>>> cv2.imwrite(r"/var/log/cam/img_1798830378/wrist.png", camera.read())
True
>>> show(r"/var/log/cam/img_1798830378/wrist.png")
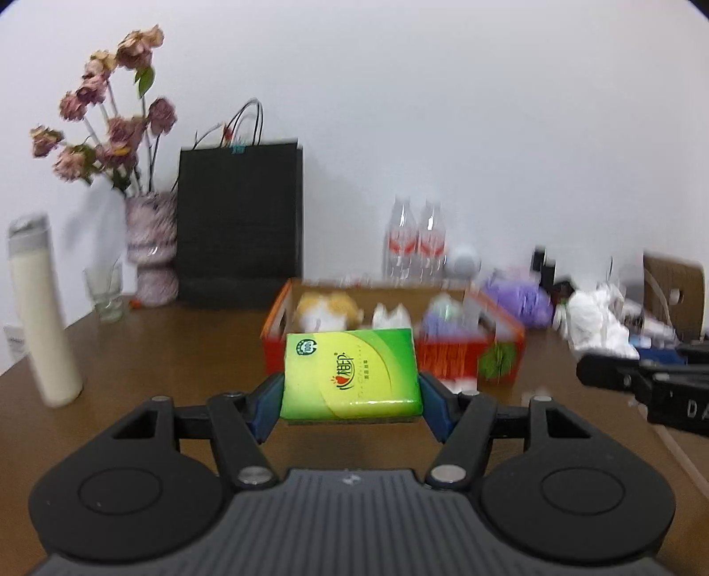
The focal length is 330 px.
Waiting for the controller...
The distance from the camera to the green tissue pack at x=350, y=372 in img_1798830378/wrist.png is 5.6 inches.
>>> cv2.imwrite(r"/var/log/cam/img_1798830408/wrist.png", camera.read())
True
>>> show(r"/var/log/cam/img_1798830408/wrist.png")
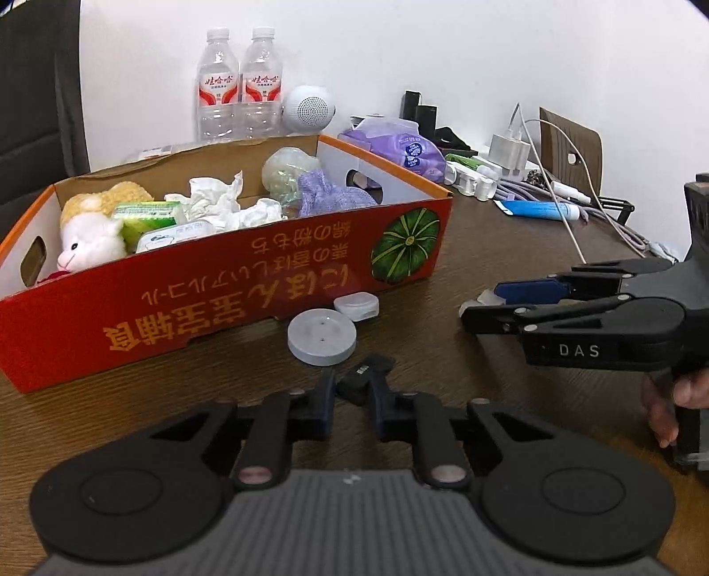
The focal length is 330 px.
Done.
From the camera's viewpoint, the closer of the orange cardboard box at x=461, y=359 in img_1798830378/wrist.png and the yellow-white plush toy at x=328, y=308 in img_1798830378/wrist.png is the orange cardboard box.
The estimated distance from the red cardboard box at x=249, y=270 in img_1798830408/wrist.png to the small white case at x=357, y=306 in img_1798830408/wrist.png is 2.8 inches.
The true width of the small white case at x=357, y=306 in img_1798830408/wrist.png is 1.0 inches.
